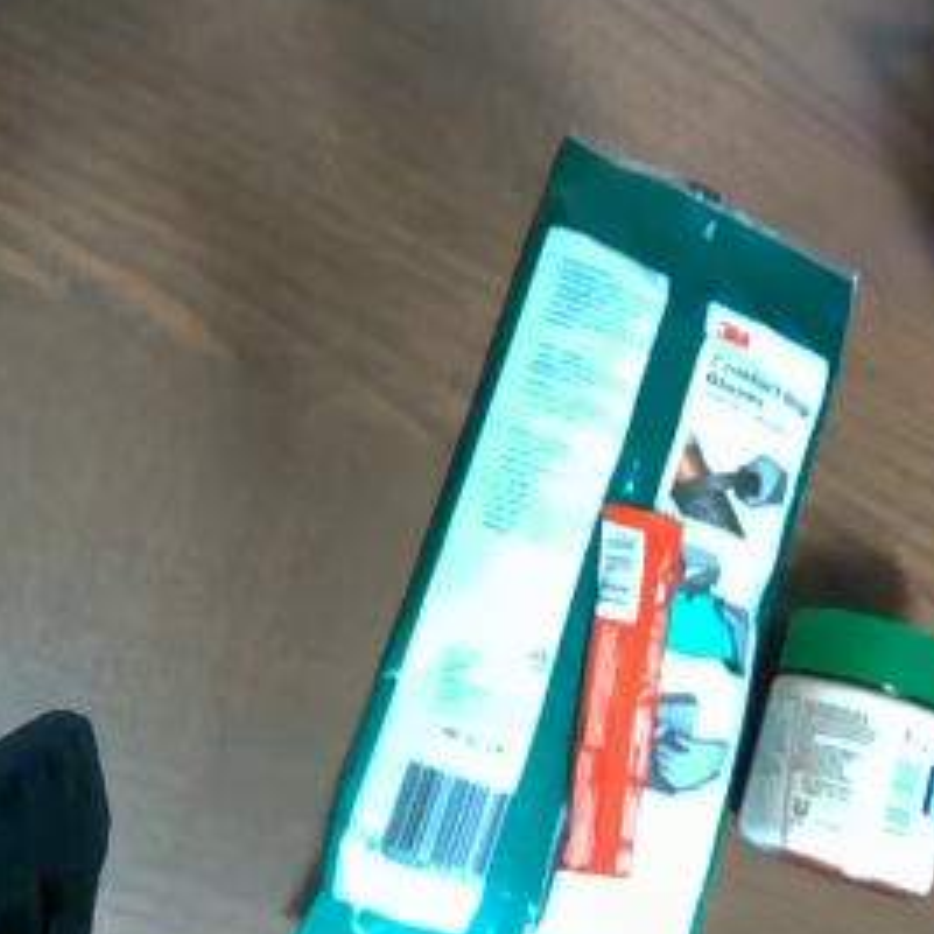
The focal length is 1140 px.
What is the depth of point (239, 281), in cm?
39.1
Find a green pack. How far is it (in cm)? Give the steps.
Position in the image: (673, 323)
Endpoints: (426, 547), (754, 648)
Apparent size = √((754 − 426)² + (648 − 547)²) = 343 px
Real size ≈ 12.8 cm
Distance from the camera = focal length × real size / apparent size = 1140 × 12.8 / 343 = 42.5 cm
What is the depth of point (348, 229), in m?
0.41
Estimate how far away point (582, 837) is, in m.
0.38
